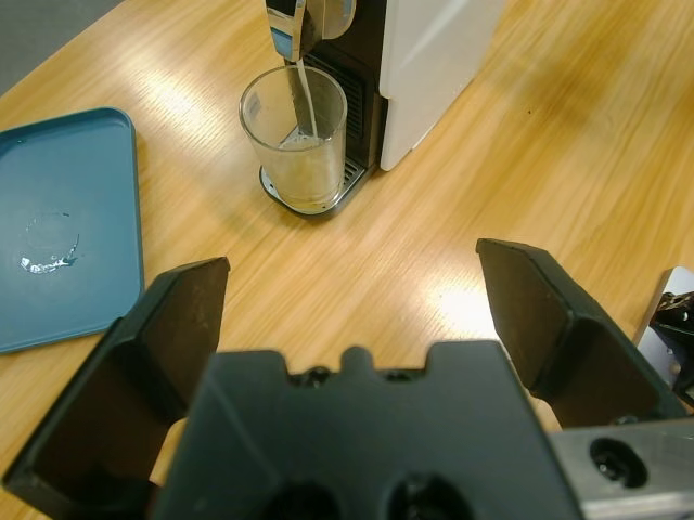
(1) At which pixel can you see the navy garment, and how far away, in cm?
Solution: I don't see a navy garment.
(2) Point to the coffee.
Solution: x=309, y=184
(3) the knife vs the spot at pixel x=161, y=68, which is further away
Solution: I don't see any knife in this image.
